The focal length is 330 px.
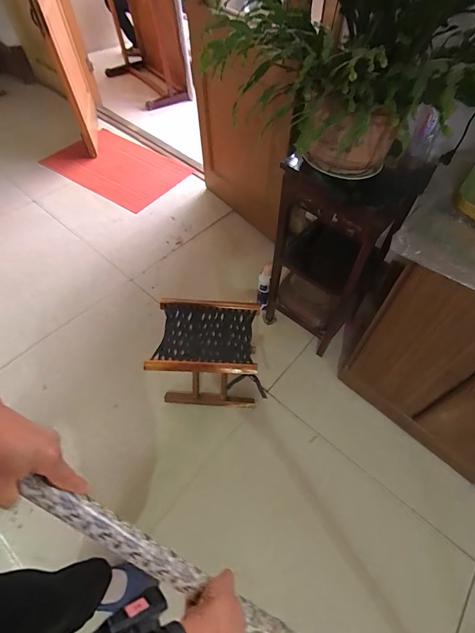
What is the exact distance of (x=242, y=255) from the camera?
64.93 inches

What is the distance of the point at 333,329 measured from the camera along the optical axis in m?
1.248

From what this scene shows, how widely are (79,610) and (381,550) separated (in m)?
0.861

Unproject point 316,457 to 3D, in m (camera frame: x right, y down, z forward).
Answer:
(0.283, 0.482, 1.145)

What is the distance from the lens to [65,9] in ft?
6.313

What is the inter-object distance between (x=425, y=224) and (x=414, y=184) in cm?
16.4

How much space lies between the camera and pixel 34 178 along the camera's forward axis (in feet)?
6.479

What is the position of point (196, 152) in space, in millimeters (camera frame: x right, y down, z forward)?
(-315, -1334, 2591)

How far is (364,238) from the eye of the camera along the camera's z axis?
793 mm

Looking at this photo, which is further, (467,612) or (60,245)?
(60,245)

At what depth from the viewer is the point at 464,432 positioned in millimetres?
900

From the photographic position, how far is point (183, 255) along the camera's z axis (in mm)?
1631

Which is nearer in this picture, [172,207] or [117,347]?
[117,347]

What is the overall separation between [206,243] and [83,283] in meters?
0.594

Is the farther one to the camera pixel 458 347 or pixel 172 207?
pixel 172 207

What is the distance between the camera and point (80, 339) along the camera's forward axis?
141.4cm

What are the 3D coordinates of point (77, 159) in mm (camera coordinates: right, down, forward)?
(-966, -980, 2085)

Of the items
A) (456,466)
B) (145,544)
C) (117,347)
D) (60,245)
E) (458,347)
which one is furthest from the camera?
(60,245)

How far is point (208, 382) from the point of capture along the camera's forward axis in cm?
124.7

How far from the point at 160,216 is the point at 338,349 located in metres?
1.178

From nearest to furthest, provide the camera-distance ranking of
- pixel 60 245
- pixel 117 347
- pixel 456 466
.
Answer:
pixel 456 466, pixel 117 347, pixel 60 245

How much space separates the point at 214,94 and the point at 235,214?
59.6 cm

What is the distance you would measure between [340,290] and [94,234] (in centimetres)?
132.5
